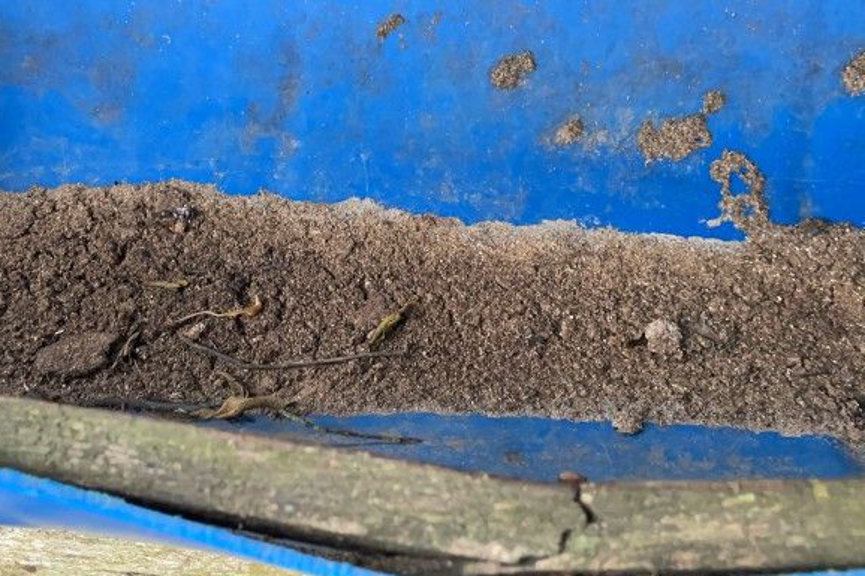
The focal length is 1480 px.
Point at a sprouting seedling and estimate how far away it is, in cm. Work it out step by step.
Position in the image: (225, 314)
Opposite edges: (169, 322), (262, 305)
Size in pixels = √((262 − 169)² + (322 − 305)²) = 95 px
Physical size ≈ 3.3 cm
Distance = focal length × physical size / size in pixels = 1480 × 3.3 / 95 = 51.4 cm
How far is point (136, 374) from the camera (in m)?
0.512
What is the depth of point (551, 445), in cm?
50.2
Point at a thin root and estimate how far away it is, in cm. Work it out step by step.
Position in the image: (282, 365)
Opposite edges: (177, 335), (404, 353)
Size in pixels = √((404 − 177)² + (353 − 335)²) = 228 px
Physical size ≈ 7.9 cm
Distance = focal length × physical size / size in pixels = 1480 × 7.9 / 228 = 51.3 cm
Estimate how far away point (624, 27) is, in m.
0.552
